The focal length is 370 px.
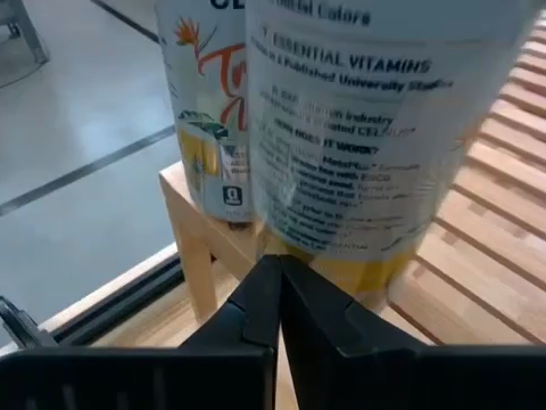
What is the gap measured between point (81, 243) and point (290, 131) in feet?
5.029

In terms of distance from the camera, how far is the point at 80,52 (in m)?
2.492

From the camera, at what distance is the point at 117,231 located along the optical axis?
1448 millimetres

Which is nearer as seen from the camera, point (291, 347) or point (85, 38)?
point (291, 347)

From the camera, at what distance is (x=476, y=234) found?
174mm

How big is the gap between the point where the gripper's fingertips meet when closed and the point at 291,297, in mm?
25

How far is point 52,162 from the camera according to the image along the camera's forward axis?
67.57 inches

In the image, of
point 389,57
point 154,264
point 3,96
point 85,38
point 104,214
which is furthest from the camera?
point 85,38

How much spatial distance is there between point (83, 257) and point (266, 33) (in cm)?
149.2

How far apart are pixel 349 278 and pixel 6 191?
191.8 centimetres

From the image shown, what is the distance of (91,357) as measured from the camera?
3.3 cm

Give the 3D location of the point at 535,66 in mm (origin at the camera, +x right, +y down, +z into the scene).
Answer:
(193, -102, 285)

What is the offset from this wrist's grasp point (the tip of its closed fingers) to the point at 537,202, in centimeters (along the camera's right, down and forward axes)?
(12.7, -2.1, 7.9)

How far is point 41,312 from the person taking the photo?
119.4cm

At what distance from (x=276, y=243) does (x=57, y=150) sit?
2013 millimetres

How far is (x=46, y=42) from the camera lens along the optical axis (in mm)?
2602

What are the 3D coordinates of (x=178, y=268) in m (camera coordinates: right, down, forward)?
(-0.088, 0.058, 0.335)

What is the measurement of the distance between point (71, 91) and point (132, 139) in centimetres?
68.7

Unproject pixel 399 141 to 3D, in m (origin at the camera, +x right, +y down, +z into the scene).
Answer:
(0.024, -0.012, 0.073)

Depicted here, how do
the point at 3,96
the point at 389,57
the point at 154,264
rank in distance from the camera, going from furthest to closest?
the point at 3,96, the point at 154,264, the point at 389,57

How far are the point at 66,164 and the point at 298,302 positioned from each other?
1.924 meters

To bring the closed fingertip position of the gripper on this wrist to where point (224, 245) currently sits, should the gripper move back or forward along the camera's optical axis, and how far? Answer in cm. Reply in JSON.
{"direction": "forward", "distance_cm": 3.8}

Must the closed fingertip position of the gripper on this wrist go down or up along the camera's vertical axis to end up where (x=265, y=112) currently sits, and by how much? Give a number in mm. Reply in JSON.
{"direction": "up", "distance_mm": 41}

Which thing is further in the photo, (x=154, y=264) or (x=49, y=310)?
(x=49, y=310)

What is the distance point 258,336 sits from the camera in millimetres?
60

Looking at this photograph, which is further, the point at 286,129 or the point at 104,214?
the point at 104,214

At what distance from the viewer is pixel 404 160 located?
0.252 ft
